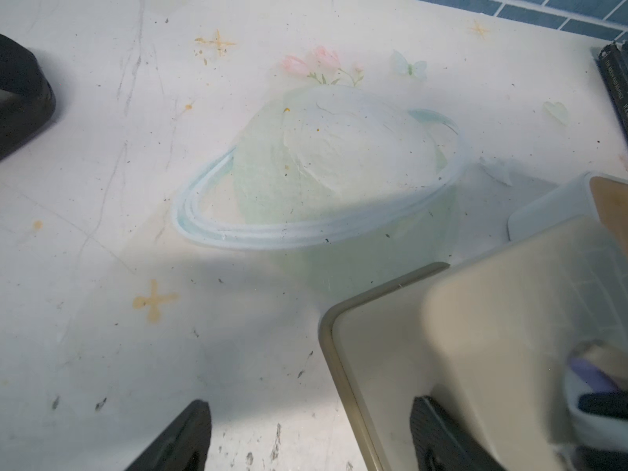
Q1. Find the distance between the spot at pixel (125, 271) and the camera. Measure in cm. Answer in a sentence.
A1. The distance from the camera to the spot at pixel (125, 271) is 15.9 centimeters.

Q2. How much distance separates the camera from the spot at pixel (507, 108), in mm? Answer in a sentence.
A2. The estimated depth of the spot at pixel (507, 108) from the camera is 310 millimeters.

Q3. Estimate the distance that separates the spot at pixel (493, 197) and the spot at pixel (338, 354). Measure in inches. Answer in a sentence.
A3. From the spot at pixel (493, 197) to the spot at pixel (338, 354) it is 8.1 inches.

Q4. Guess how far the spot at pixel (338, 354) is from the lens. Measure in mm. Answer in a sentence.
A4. The camera sees the spot at pixel (338, 354) at a depth of 167 millimeters.

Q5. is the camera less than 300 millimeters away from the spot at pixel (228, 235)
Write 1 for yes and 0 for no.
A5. 1

